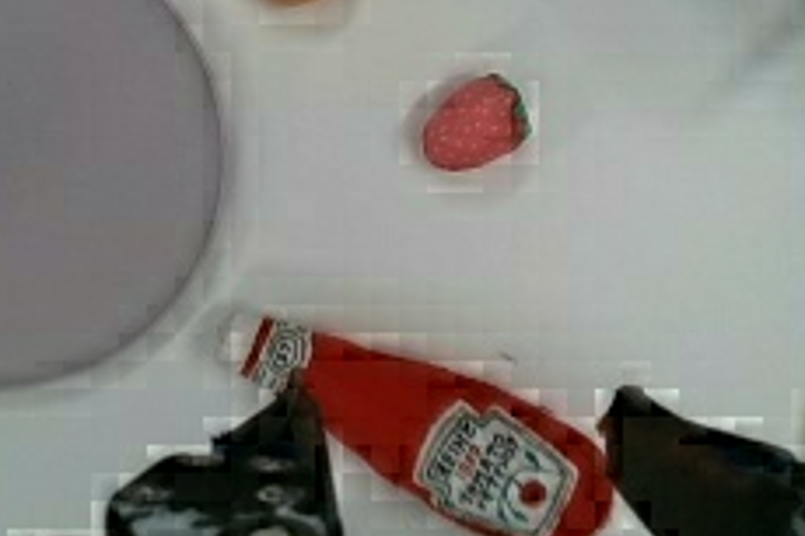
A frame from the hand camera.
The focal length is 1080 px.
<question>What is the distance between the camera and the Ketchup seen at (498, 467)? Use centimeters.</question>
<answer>The camera is 54.0 centimeters from the Ketchup seen at (498, 467).</answer>
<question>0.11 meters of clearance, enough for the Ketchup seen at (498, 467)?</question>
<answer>Yep.</answer>
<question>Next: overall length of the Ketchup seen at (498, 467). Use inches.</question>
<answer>I'd say 8.3 inches.</answer>
